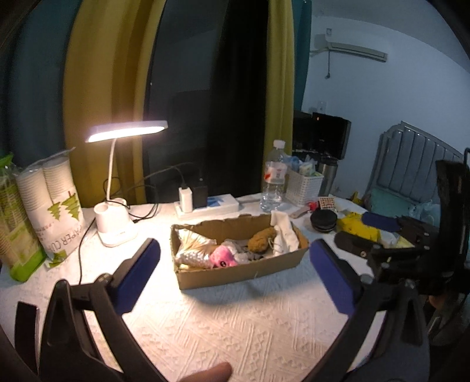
The pink plush toy at 222,256 appears at a camera distance of 11.4 inches.
Seen from the camera, the white cloth at 283,232 lies at a depth of 15.4 inches.
For the white textured table at 235,332 versus the brown fuzzy plush at 261,236, the deeper object is the brown fuzzy plush.
In terms of distance to the camera, between the power strip at 210,204 and the lit desk lamp at 116,223 the larger belongs to the power strip.
